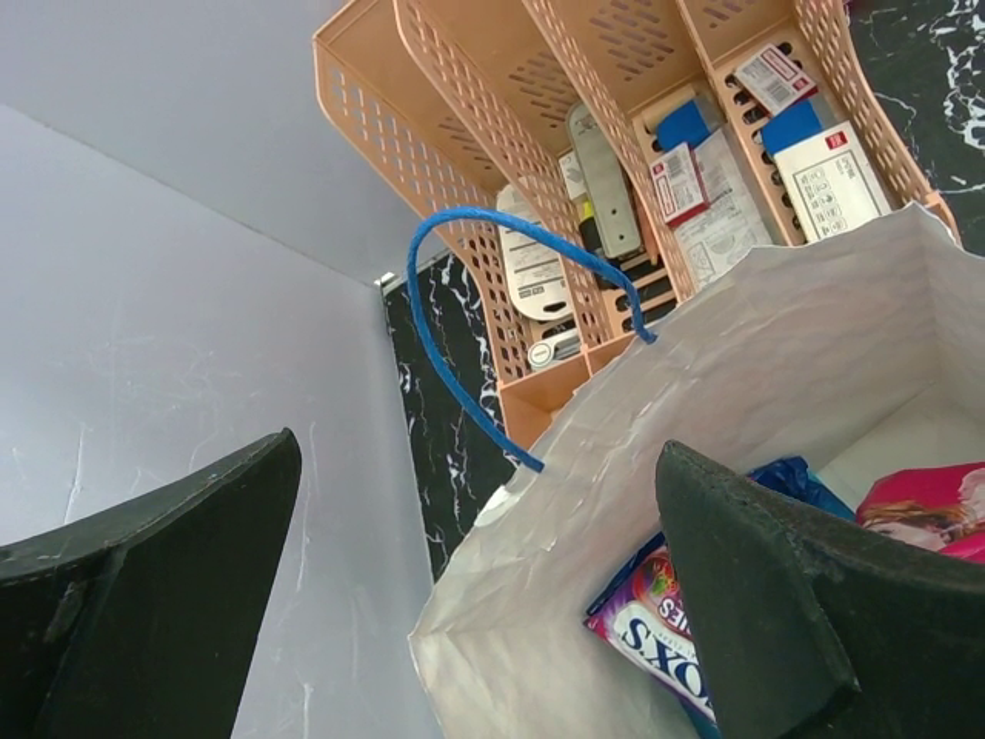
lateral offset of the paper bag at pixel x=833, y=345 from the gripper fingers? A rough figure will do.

right 0.18 meters

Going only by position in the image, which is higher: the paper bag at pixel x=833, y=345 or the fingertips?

the paper bag at pixel x=833, y=345

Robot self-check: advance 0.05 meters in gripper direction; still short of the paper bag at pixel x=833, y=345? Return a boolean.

true

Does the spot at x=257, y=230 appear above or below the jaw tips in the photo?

above

